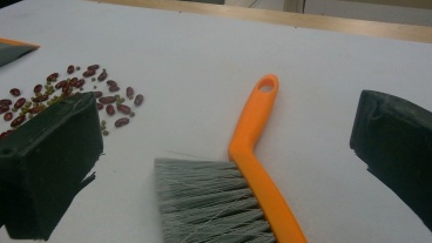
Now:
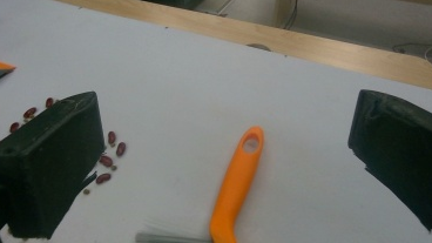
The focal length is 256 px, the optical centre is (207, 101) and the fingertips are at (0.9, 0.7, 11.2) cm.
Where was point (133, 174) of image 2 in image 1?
[150, 119]
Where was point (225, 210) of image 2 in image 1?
[245, 134]
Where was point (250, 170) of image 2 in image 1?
[267, 105]
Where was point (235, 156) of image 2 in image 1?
[251, 96]
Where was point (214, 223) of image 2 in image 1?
[233, 145]
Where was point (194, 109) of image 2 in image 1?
[208, 68]
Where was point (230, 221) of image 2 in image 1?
[250, 143]
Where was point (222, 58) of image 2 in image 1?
[233, 31]
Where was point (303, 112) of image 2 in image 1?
[316, 65]
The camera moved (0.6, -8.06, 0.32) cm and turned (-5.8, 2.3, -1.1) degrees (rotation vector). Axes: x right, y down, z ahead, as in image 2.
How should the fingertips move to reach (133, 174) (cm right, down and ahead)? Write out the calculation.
Match in image 1: (150, 119)
Lens distortion: small
Corrected for the turn = (150, 119) rotated by (5.8, -2.3, 1.1) degrees = (139, 92)
Disparity in y = 92 - 174 = -82 px
Pixels from centre = 92 - 101 = -9 px
Depth = (focal length * move down - pixels from centre * move ahead) / disparity = (256 * (-8.06) - (-9) * 0.32) / (-82) = (-2063.36 - (-2.88)) / (-82) = -2060.48 / (-82) = 25.1 cm
Right of the camera = (x - centre x) * depth / focal length = (133 - 207) * 25.1 / 256 = -7.3 cm
Down from the camera = (y - centre y) * depth / focal length = (174 - 101) * 25.1 / 256 = 7.2 cm
Offset = (right, down, depth) - fingertips = (-7.3, 7.2, 25.1) - (0.9, 0.7, 11.2) = (-8.2, 6.5, 13.9) cm
Is that point where the fingertips would close? no
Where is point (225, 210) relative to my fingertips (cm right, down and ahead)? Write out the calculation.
Match in image 1: (245, 134)
Lens distortion: small
Corrected for the turn = (245, 134) rotated by (5.8, -2.3, 1.1) degrees = (234, 108)
Disparity in y = 108 - 210 = -102 px
Pixels from centre = 108 - 101 = 7 px
Depth = (focal length * move down - pixels from centre * move ahead) / disparity = (256 * (-8.06) - 7 * 0.32) / (-102) = (-2063.36 - 2.24) / (-102) = -2065.6 / (-102) = 20.3 cm
Right of the camera = (x - centre x) * depth / focal length = (225 - 207) * 20.3 / 256 = 1.4 cm
Down from the camera = (y - centre y) * depth / focal length = (210 - 101) * 20.3 / 256 = 8.6 cm
Offset = (right, down, depth) - fingertips = (1.4, 8.6, 20.3) - (0.9, 0.7, 11.2) = (0.5, 7.9, 9.1) cm
Is that point where the fingertips would close? no
